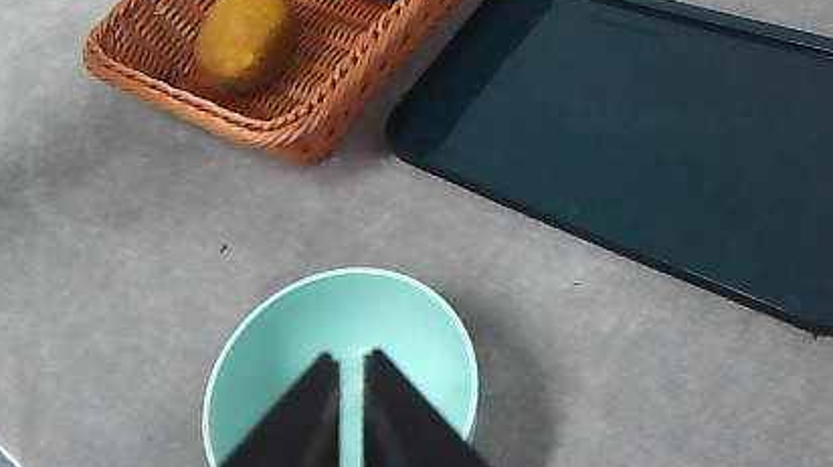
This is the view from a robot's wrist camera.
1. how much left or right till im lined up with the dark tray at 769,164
right 20.5 cm
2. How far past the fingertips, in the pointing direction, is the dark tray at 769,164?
31.1 cm
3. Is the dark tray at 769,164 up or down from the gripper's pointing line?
down
